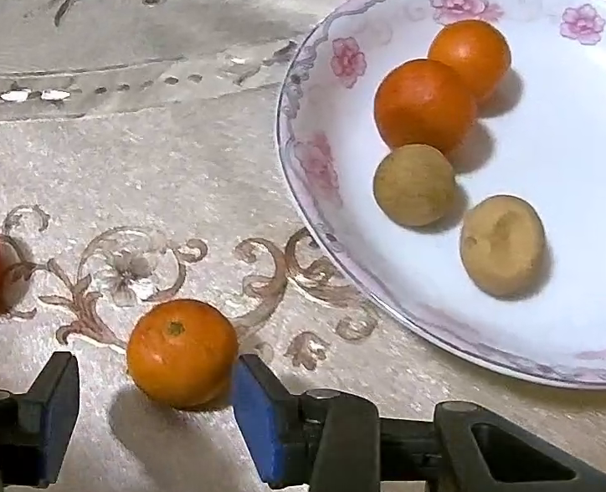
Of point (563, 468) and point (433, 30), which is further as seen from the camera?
point (433, 30)

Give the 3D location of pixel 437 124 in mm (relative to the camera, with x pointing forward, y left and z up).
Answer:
(192, -44, 38)

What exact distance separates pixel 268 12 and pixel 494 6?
0.104 metres

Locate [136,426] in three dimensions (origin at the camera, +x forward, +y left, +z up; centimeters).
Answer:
(16.9, 4.6, -5.2)

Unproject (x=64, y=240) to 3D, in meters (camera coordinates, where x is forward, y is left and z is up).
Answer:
(0.206, 0.083, 0.002)

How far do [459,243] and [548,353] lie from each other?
4.3cm

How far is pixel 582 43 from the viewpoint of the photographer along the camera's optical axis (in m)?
0.234

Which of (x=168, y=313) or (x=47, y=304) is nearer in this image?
(x=168, y=313)

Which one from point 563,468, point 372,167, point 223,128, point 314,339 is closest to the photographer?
point 563,468

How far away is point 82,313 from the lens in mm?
190

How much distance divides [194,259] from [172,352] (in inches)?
1.89

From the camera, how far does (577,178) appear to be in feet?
0.684

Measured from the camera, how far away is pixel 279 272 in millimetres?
199

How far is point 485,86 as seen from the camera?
21.4cm

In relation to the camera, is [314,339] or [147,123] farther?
[147,123]

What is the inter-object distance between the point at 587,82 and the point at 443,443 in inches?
7.81

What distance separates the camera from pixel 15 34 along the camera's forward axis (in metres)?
0.275

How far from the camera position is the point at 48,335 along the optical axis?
0.606 feet

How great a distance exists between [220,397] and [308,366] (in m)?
0.027

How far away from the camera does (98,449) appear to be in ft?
0.538

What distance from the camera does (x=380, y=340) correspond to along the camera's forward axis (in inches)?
7.26

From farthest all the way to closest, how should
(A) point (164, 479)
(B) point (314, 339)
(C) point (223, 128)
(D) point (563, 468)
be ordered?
1. (C) point (223, 128)
2. (B) point (314, 339)
3. (A) point (164, 479)
4. (D) point (563, 468)

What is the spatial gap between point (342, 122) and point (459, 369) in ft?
0.305
